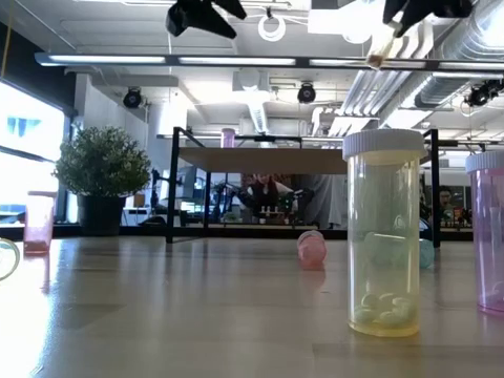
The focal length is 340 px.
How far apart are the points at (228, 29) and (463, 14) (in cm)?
33.2
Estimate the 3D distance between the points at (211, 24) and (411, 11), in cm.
28.0
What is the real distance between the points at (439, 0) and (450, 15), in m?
0.07
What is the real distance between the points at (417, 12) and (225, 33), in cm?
26.9
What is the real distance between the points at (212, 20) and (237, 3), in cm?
5.9
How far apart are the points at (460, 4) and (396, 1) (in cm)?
9.9
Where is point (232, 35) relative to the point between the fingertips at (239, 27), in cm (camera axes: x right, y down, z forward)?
-1.3, 0.3, 1.7
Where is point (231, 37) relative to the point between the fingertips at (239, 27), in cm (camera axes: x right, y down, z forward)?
-1.5, 0.7, 1.5
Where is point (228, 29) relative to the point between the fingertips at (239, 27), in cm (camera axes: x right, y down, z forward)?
-1.9, -0.4, 1.5
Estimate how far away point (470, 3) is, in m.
0.46
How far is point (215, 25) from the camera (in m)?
0.51
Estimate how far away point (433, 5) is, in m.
0.44
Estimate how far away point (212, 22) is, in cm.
50.9
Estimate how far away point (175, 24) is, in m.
0.52
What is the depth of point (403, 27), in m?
0.45
